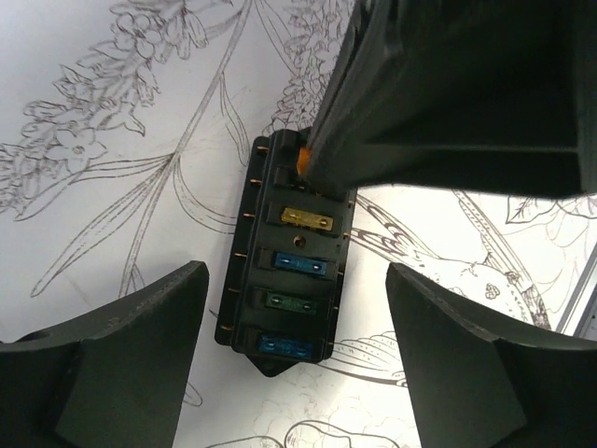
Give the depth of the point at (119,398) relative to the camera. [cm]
7.7 centimetres
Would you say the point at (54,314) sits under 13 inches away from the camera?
yes
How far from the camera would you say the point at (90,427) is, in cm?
7.0 centimetres
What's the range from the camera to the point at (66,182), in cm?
15.8 centimetres
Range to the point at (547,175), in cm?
8.9 centimetres
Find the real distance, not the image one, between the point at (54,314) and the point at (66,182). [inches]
2.2 inches
